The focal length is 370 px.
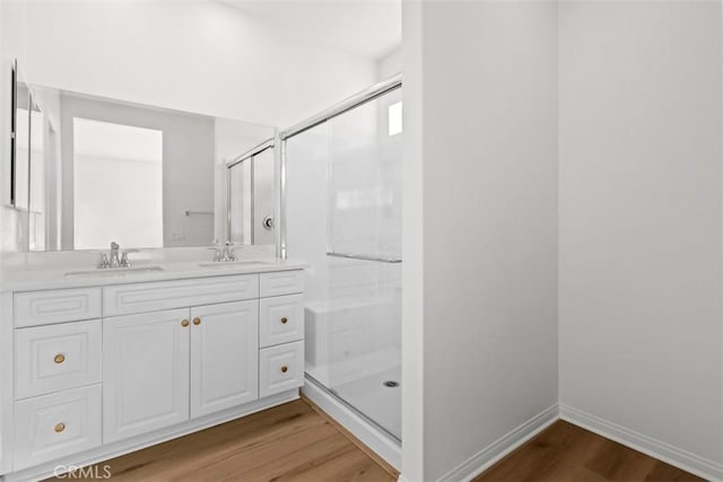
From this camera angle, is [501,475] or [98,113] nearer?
[501,475]

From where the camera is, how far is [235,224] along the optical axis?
8.18ft

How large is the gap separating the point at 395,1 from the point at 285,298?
2.09m

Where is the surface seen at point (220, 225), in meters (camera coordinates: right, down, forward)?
(-0.92, -0.10, 2.43)

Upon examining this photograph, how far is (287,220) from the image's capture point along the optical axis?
8.93 feet

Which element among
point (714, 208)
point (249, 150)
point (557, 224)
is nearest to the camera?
point (714, 208)

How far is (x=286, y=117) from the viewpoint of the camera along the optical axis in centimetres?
274

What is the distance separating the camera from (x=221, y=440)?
1.80 meters

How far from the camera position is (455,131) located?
1451mm

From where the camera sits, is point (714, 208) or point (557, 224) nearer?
point (714, 208)

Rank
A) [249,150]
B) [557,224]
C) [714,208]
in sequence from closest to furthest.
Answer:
[714,208] → [557,224] → [249,150]

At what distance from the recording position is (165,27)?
2234mm

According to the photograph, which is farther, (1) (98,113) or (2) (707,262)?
(1) (98,113)

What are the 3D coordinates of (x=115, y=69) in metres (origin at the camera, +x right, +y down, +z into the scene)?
(-1.40, -0.98, 2.11)

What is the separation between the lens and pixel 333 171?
2.42 metres

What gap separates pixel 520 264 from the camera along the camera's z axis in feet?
5.81

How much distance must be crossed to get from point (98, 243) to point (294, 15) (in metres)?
1.94

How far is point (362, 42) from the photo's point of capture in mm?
2990

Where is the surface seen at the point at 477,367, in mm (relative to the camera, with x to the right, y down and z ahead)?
(493, 539, 1572)

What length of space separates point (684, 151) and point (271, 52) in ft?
8.17

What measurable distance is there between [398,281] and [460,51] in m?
1.08

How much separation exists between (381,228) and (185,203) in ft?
4.12

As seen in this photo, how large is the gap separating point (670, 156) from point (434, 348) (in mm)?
1334
